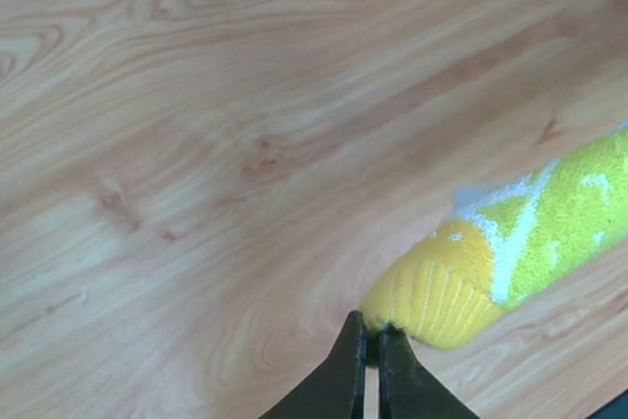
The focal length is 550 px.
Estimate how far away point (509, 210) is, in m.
0.145
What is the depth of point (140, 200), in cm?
31.8
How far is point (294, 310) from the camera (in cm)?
34.7
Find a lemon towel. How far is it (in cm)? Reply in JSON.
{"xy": [511, 242], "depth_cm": 14.1}
